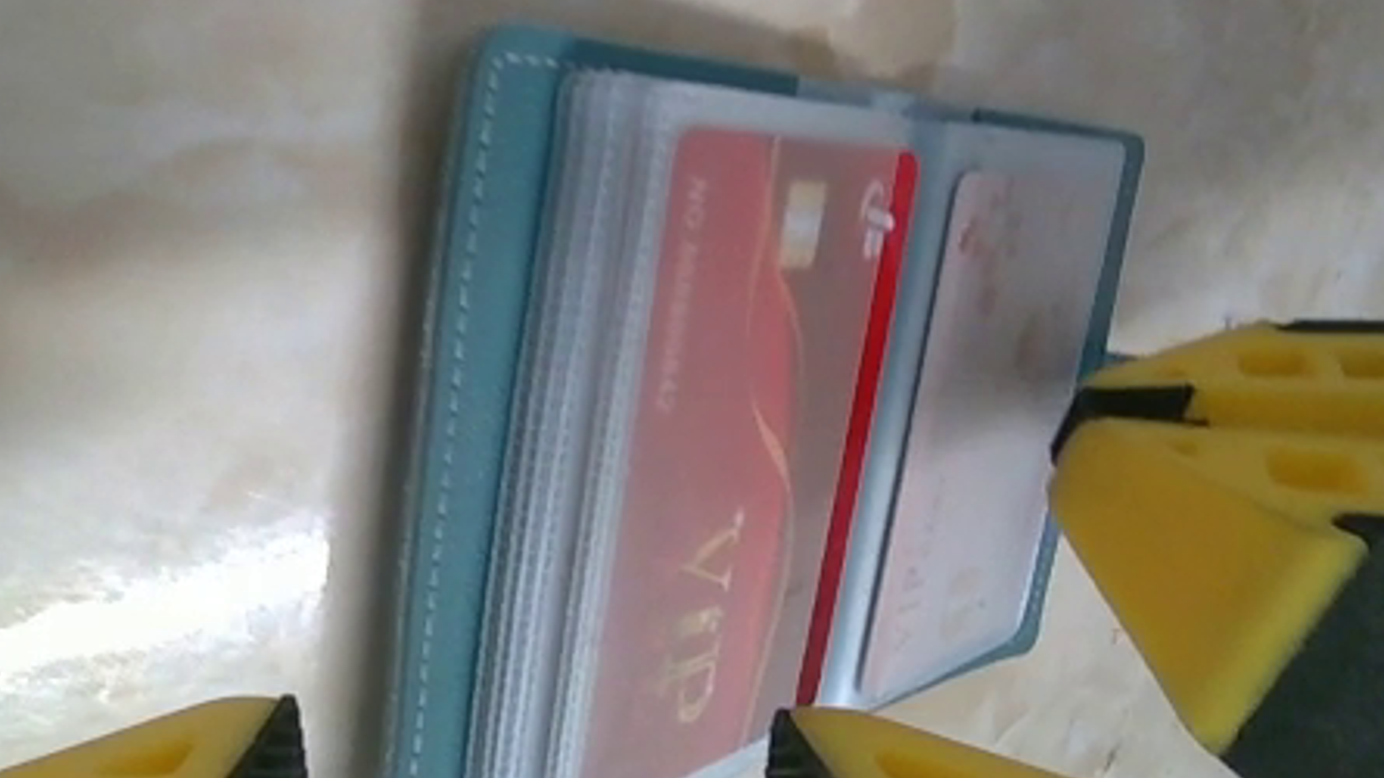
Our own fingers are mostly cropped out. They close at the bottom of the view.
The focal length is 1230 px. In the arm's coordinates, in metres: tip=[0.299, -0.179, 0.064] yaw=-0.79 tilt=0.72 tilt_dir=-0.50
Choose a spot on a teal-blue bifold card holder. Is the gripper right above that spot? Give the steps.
Teal-blue bifold card holder: at (433, 493)
Where the gripper would land: (230, 538)
Error right in the picture ≈ 0.020 m
Error up in the picture ≈ 0.003 m
Picture right, in the arm's axes = (cos(yaw), sin(yaw)) = (cos(-0.79), sin(-0.79)) = (0.704, -0.710)
Picture up, in the arm's axes = (-sin(yaw), cos(yaw)) = (0.710, 0.704)
Move = error right × picture right + error up × picture up = 0.020 × (0.704, -0.710) + 0.003 × (0.710, 0.704) = (0.016, -0.012) m
Goal = tip + move = (0.299, -0.179) + (0.016, -0.012) = (0.315, -0.191) m
Length of the move = √(0.016² + (-0.012)²) = 0.02000 m
Lined up (within 0.02 m)? 0.02000 ≥ 0.02, so no
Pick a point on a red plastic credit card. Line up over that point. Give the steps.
Red plastic credit card: at (747, 462)
Where the gripper would land: (230, 538)
Error right in the picture ≈ 0.063 m
Error up in the picture ≈ -0.002 m
Picture right, in the arm's axes = (cos(yaw), sin(yaw)) = (cos(-0.79), sin(-0.79)) = (0.704, -0.710)
Picture up, in the arm's axes = (-sin(yaw), cos(yaw)) = (0.710, 0.704)
Move = error right × picture right + error up × picture up = 0.063 × (0.704, -0.710) + (-0.002) × (0.710, 0.704) = (0.043, -0.046) m
Goal = tip + move = (0.299, -0.179) + (0.043, -0.046) = (0.342, -0.225) m
Length of the move = √(0.043² + (-0.046)²) = 0.063 m
Lined up before moving (within 0.02 m)? 0.063 ≥ 0.02, so no
